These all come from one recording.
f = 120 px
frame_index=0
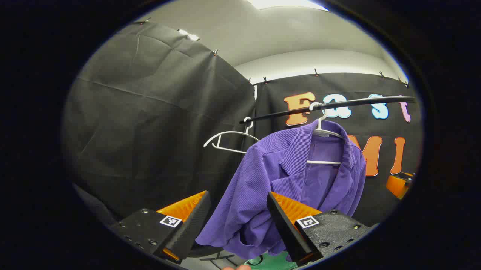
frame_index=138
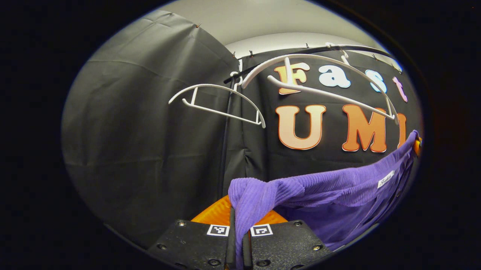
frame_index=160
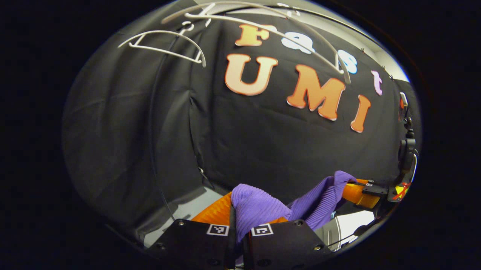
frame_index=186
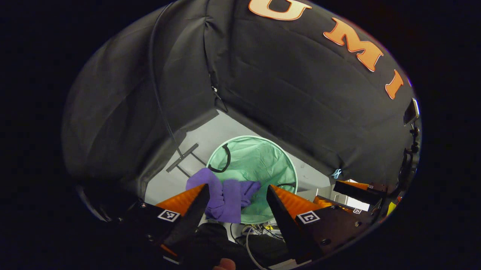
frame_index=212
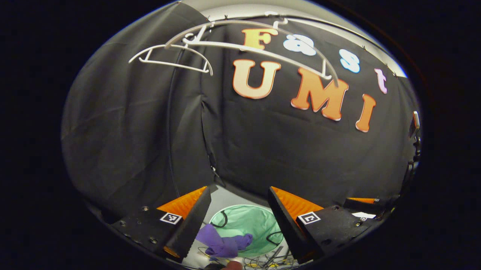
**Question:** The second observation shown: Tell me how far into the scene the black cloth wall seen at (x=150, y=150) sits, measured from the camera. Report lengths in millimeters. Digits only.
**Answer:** 358

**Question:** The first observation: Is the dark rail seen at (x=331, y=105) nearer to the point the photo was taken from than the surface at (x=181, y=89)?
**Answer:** Yes

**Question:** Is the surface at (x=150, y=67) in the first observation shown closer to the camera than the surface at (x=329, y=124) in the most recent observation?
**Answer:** Yes

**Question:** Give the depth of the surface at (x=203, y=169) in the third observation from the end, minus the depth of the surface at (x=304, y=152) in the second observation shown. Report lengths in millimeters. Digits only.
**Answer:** 357

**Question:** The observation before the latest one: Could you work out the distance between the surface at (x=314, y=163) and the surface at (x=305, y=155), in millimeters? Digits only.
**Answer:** 114

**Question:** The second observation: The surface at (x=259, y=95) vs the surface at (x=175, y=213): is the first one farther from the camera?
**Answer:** Yes

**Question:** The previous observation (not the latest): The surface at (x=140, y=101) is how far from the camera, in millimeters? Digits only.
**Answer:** 364

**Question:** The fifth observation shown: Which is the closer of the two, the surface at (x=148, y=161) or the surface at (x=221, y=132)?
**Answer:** surface at (x=148, y=161)

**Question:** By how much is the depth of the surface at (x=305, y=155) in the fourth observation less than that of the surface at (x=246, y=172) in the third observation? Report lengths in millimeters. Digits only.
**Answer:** 182

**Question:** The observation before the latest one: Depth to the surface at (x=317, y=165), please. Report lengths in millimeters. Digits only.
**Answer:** 736

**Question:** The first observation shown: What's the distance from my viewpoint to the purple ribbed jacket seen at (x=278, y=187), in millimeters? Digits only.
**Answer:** 261

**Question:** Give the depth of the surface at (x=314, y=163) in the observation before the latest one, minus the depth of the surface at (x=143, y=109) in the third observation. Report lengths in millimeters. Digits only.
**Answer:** 270

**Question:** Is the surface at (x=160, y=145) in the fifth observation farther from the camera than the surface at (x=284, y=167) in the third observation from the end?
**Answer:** No

